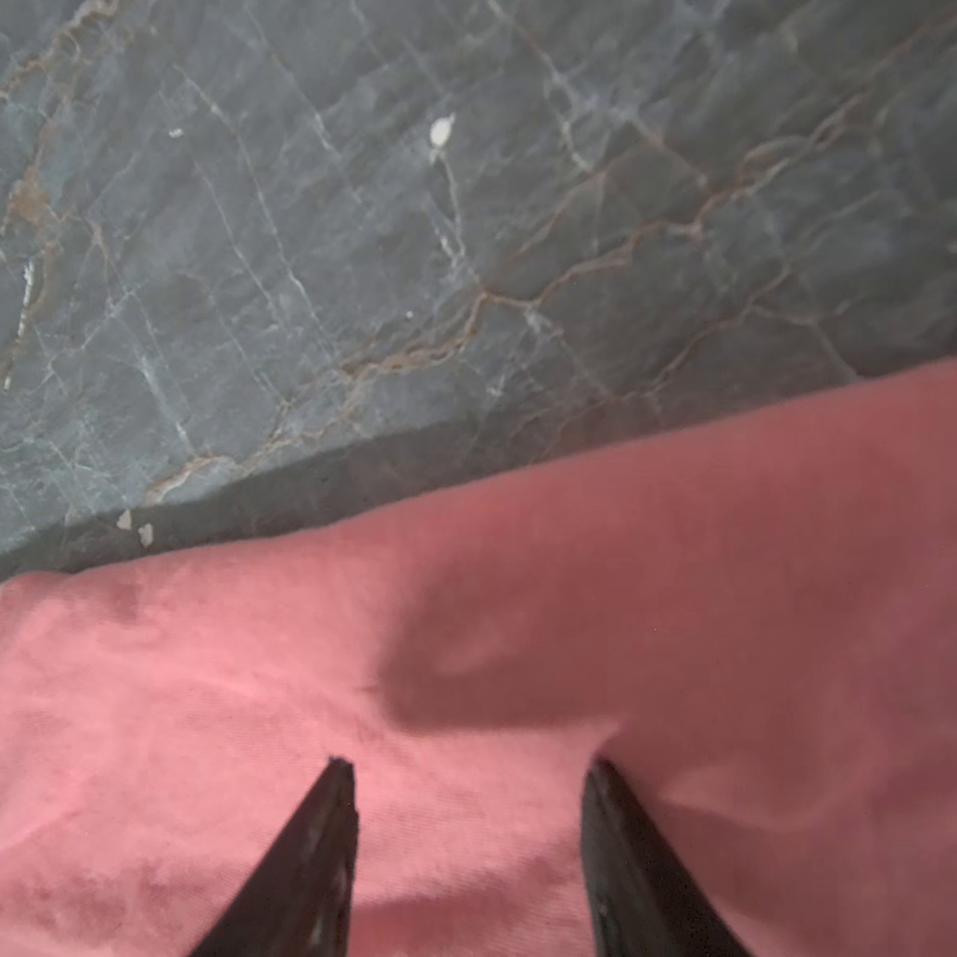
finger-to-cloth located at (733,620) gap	2 in
